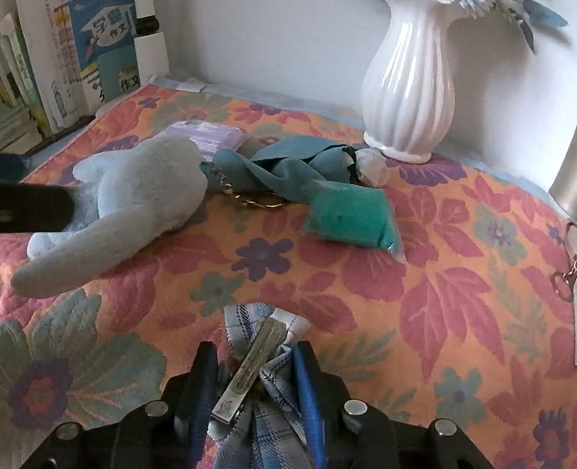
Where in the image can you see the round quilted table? I don't see any round quilted table in this image.
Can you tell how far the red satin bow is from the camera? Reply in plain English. I can't tell, because I don't see any red satin bow.
Locate the white vase with one point. (x=412, y=89)
How far does the camera sit from the point at (x=121, y=95)? Reply in plain English. Measured from the camera, the point at (x=121, y=95) is 422 millimetres away.
How far apart, point to point, are the point at (x=205, y=273) and the point at (x=241, y=257)? Reply in plain English. The straight-line distance between the point at (x=205, y=273) and the point at (x=241, y=257) is 23 millimetres.
Where in the image do you see a floral quilt, and how far from the camera (in mm)? (x=420, y=299), 158 millimetres
